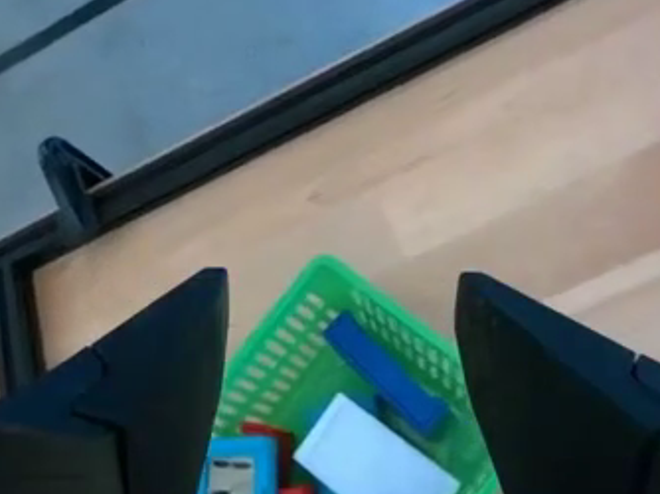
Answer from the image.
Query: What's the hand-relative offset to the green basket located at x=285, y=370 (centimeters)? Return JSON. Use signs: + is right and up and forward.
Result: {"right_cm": -0.8, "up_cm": -13.2, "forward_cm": 16.1}
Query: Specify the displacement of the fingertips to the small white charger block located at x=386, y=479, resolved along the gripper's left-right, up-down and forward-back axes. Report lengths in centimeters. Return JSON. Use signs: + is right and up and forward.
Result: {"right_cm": 3.3, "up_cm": -14.8, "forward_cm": 10.9}
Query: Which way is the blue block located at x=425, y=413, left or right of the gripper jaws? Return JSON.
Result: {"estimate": "right"}
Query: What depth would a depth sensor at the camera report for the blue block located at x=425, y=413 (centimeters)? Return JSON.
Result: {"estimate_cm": 26.5}
